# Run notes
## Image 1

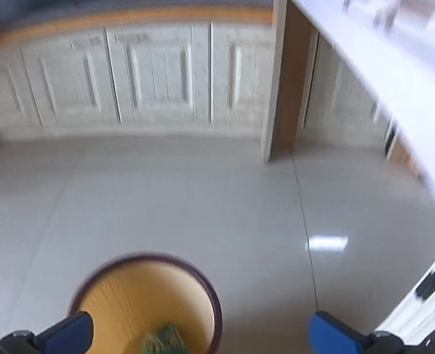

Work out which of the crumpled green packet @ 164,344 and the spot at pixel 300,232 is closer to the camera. The crumpled green packet @ 164,344.
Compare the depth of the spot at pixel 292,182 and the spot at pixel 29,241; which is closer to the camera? The spot at pixel 29,241.
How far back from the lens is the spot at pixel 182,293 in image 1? 58.8 cm.
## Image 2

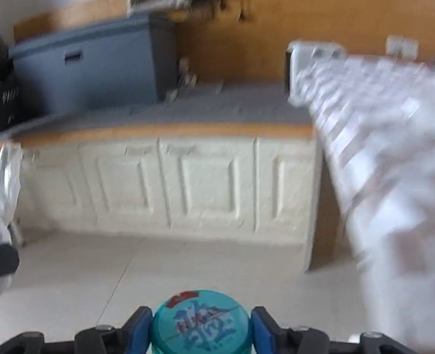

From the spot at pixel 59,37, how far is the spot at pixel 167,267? 109.5 cm.
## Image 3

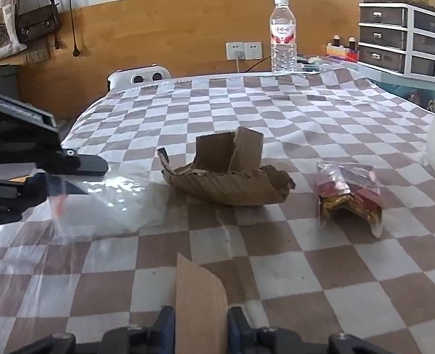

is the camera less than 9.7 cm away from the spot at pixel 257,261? No.
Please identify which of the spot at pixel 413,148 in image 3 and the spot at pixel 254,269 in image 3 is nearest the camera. The spot at pixel 254,269 in image 3.
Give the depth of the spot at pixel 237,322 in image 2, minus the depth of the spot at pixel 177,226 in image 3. -13.6 cm.
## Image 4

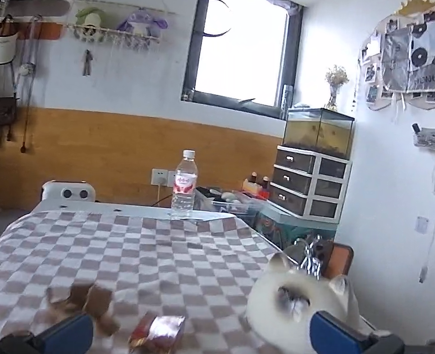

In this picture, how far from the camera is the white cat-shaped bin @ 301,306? 40.9 cm.
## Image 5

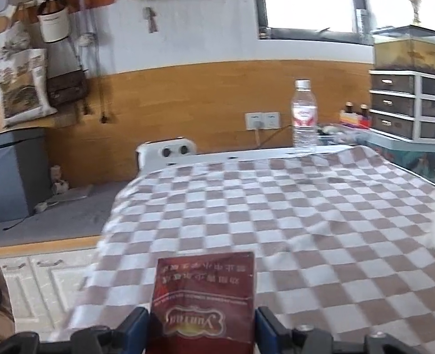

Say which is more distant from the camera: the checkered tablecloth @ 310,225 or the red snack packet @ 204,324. The checkered tablecloth.
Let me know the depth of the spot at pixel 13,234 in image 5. 114.4 cm.
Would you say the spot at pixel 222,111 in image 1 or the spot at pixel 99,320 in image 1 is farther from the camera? The spot at pixel 222,111 in image 1.
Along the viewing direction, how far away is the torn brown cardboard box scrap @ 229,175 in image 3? 24.9 cm.
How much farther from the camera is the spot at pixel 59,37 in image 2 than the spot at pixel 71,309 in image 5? 94.7 cm.
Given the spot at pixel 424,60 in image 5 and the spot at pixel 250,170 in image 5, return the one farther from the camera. The spot at pixel 424,60 in image 5.
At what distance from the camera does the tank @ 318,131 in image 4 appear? 140.4 cm.
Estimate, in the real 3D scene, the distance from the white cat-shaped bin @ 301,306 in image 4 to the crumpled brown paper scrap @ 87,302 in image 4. 28.9 cm.
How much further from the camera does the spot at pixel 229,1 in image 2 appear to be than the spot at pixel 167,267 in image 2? 21.1 cm.
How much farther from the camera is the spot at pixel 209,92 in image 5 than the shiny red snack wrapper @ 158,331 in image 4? 125.3 cm.
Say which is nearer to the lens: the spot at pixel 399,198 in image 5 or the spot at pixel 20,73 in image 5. The spot at pixel 399,198 in image 5.
